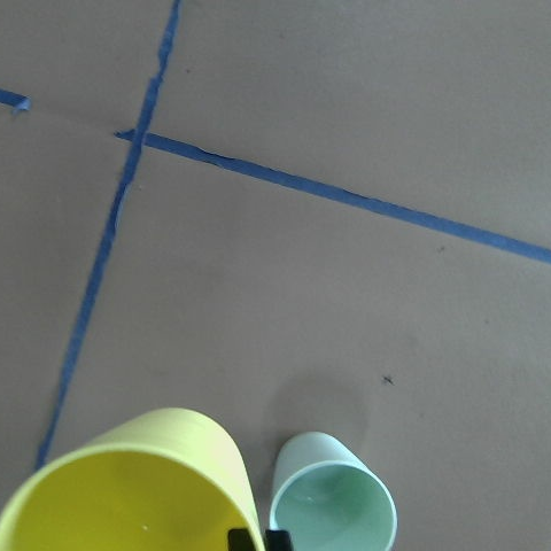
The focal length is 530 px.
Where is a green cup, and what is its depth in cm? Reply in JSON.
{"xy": [334, 505], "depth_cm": 38.3}
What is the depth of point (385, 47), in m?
0.392
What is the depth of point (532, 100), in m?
0.389
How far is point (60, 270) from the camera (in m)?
0.411
